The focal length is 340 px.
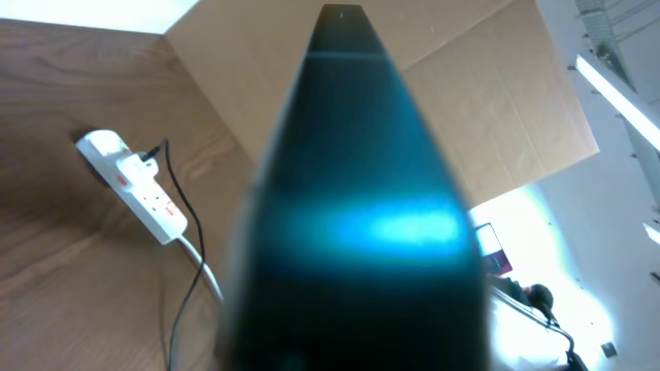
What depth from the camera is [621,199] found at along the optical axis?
10.721 ft

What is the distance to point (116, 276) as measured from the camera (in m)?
0.463

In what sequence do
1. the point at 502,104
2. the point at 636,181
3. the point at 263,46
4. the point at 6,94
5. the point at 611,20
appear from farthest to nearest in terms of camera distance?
the point at 636,181 > the point at 611,20 > the point at 263,46 > the point at 502,104 > the point at 6,94

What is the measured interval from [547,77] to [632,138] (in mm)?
3222

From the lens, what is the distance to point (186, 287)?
556 millimetres

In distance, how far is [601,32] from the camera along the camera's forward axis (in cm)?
264.1

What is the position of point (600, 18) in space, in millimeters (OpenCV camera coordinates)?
(2086, -1306, 2579)

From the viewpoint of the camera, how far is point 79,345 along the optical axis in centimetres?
38.8

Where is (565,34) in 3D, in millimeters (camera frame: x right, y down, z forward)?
(2023, -1314, 2875)

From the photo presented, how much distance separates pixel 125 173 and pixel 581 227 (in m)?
4.159

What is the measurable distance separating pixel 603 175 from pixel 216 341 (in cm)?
390.2

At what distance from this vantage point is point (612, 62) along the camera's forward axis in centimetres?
268.3

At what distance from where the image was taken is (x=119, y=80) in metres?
0.649

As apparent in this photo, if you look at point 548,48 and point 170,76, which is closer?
point 548,48

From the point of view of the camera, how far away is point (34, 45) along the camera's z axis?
0.526 m

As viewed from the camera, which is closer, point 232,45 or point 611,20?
point 232,45

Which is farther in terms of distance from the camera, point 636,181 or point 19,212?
point 636,181

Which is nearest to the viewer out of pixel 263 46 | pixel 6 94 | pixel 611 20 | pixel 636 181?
pixel 6 94

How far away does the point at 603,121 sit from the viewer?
3.046m

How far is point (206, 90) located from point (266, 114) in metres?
0.178

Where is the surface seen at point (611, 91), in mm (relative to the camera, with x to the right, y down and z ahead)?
(2269, -772, 2700)

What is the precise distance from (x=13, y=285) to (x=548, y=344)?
567 mm

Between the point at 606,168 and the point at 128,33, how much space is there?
155.53 inches
